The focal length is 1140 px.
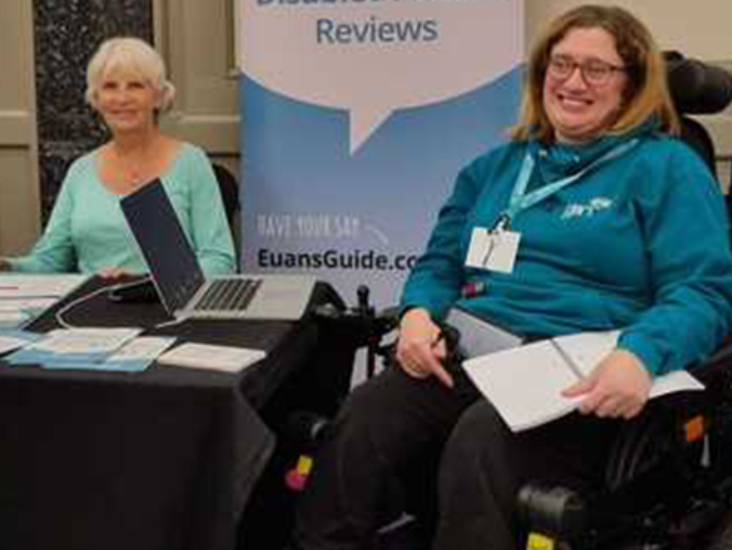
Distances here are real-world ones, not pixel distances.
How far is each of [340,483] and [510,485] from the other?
29 centimetres

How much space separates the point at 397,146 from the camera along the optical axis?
3.04 metres

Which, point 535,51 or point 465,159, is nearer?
point 535,51

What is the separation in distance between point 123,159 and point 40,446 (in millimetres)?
1198

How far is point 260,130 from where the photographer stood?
311 cm

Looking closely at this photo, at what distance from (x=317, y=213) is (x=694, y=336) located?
149cm

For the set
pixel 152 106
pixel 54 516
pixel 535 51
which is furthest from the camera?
pixel 152 106

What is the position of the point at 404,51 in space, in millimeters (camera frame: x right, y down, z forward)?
(100, -583, 2977)

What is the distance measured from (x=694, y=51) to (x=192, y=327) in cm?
180

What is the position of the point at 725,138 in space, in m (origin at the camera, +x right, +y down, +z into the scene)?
(0.94, -0.36, 3.05)

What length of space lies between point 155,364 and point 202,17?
6.00 feet

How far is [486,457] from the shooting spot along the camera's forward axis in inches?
66.6

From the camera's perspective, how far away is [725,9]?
3.06 meters

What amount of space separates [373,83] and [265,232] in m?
0.50

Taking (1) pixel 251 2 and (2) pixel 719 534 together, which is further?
(1) pixel 251 2

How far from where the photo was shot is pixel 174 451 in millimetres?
1653

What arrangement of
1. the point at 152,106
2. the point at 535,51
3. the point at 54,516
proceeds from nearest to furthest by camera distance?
the point at 54,516 < the point at 535,51 < the point at 152,106

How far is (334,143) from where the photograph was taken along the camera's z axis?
10.1 ft

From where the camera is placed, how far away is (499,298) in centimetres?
203

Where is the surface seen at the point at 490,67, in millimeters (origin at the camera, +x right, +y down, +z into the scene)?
(320, -533, 2951)

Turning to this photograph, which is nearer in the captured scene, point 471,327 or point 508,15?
point 471,327

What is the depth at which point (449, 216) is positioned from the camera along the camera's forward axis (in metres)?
2.20

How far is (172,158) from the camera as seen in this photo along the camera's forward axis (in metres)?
2.74
